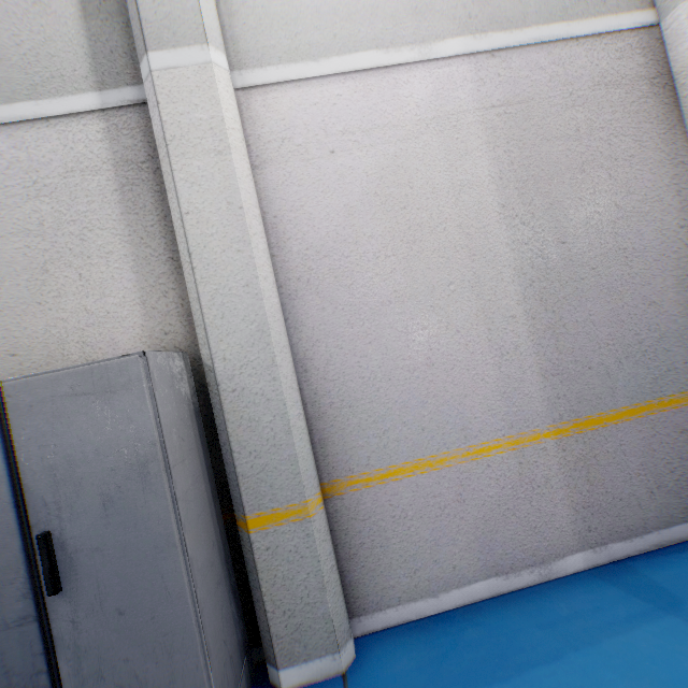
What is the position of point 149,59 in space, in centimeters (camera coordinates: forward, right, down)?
(222, -125, -184)

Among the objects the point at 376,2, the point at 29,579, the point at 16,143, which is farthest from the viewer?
the point at 376,2

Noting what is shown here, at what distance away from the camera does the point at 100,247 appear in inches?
93.6

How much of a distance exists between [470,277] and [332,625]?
2522 mm

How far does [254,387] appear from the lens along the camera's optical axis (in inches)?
86.4

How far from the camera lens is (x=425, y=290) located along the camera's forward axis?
255cm

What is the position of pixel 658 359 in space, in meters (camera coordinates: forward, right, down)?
(2.67, 2.44, 0.12)

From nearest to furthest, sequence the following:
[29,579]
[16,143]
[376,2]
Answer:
[29,579]
[16,143]
[376,2]

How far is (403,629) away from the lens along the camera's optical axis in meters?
2.39

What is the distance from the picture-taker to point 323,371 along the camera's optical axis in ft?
8.09

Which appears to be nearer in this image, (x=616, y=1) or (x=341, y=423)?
(x=341, y=423)

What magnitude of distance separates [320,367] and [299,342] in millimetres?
234

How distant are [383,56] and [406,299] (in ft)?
6.06

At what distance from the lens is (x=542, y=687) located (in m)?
1.83

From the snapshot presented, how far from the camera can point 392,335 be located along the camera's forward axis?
2514 millimetres

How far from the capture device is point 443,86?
262 cm

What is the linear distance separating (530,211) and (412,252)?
0.99 metres

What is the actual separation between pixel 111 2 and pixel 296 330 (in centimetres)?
268

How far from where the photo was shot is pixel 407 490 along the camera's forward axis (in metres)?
2.48

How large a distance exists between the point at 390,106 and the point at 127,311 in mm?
2420

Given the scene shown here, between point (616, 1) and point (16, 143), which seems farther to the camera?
point (616, 1)

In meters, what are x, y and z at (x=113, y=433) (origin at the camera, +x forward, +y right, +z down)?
(1.72, -1.15, 0.45)

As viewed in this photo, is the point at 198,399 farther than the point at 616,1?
No
